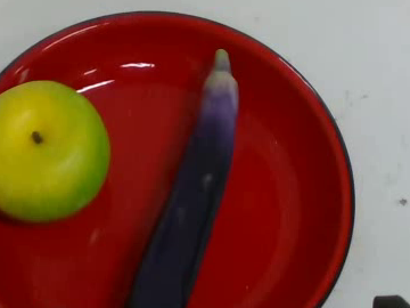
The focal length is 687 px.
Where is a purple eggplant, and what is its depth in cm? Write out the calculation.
Pixel: (186, 216)
Opposite edges: (168, 197), (216, 215)
Span in the image = sqrt((216 - 168)**2 + (215 - 197)**2) = 51 px
Actual span ~ 3.0 cm
Distance from the camera = focal length * actual span / span in the image = 687 * 3.0 / 51 = 40.4 cm
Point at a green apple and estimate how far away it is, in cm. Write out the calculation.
Pixel: (40, 151)
Opposite edges: (8, 89), (70, 215)
Span in the image = sqrt((70 - 8)**2 + (215 - 89)**2) = 140 px
Actual span ~ 8.0 cm
Distance from the camera = focal length * actual span / span in the image = 687 * 8.0 / 140 = 39.3 cm
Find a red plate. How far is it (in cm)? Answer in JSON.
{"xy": [287, 198], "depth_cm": 44.2}
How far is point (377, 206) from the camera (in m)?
0.448
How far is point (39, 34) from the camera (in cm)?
49.0
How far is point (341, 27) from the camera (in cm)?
49.1
